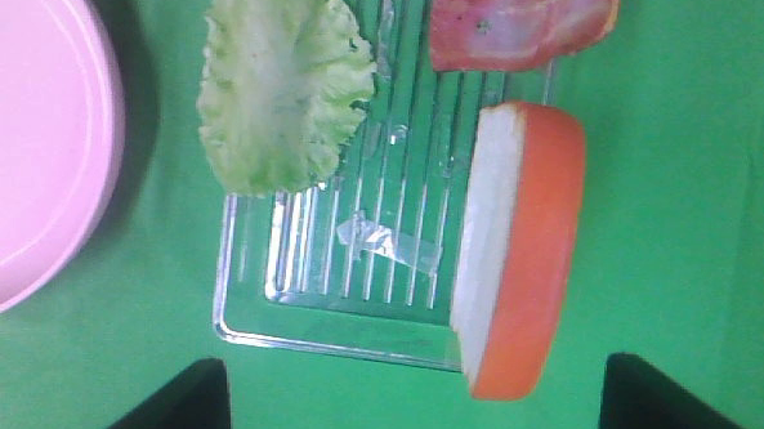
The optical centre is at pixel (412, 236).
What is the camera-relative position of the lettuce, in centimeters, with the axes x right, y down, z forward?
-5.9, -7.1, 30.6

